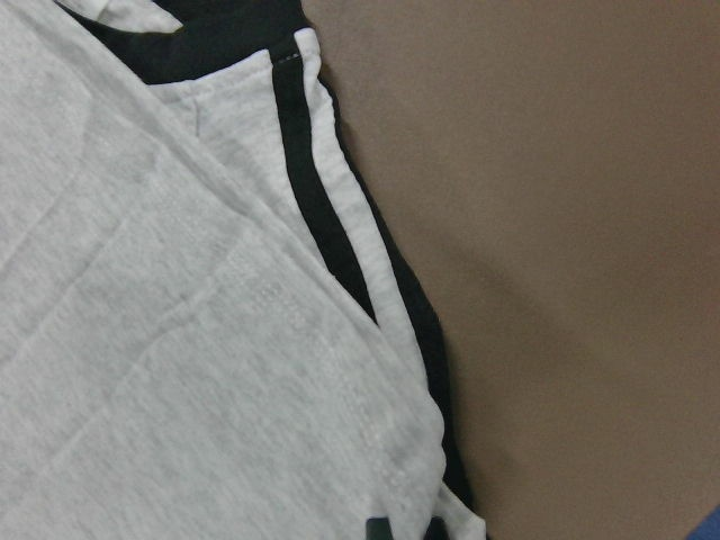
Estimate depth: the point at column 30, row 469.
19.6 cm
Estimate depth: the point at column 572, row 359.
17.2 cm
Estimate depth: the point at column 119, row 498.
18.9 cm
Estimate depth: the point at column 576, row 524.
16.9 cm
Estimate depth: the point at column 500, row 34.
18.4 cm
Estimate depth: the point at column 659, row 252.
17.1 cm
